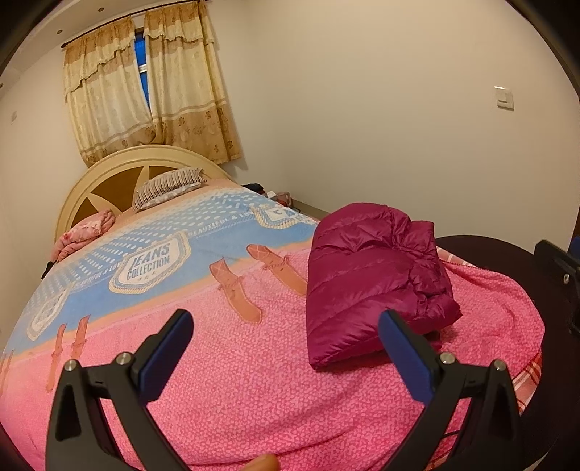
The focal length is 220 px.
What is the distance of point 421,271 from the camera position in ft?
0.873

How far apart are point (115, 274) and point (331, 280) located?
0.737 metres

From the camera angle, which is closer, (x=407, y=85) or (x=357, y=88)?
(x=407, y=85)

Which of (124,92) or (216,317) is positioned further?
(124,92)

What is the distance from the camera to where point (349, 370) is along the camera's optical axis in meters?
0.255

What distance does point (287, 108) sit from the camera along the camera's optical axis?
64.10 inches

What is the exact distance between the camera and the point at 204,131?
1654mm

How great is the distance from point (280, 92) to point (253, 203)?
1330 mm

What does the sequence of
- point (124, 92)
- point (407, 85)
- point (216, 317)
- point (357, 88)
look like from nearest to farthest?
1. point (216, 317)
2. point (407, 85)
3. point (357, 88)
4. point (124, 92)

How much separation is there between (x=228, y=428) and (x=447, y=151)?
1.216m

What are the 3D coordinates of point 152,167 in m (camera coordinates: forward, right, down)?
(1.544, -1.108, -0.674)

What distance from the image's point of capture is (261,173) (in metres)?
2.065

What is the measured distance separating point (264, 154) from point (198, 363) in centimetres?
202.1

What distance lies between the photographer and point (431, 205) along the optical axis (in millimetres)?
982

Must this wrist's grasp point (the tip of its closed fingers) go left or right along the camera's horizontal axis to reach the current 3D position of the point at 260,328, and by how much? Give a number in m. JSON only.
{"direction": "left", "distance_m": 0.038}

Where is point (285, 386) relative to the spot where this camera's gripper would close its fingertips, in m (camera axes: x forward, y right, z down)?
(0.124, 0.002, 0.150)

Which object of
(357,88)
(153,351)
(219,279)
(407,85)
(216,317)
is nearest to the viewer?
(153,351)

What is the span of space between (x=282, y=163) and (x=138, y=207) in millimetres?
1407

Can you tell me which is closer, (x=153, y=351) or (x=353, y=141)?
(x=153, y=351)

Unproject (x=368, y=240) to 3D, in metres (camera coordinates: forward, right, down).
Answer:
(0.358, 0.145, -0.012)

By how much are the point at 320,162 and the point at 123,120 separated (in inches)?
68.49

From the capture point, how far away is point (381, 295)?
0.806 ft

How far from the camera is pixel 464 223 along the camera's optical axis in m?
0.832

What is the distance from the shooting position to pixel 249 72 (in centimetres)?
159.8

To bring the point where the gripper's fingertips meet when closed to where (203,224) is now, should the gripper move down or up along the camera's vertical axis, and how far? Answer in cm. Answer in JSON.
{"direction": "up", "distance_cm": 12.5}

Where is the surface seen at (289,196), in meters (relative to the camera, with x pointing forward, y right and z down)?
(2.258, 0.061, -0.533)

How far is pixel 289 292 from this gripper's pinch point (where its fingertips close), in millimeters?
285
